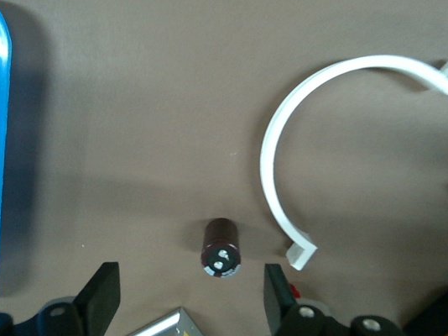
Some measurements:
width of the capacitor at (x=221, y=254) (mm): 27
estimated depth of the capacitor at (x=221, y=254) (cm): 24
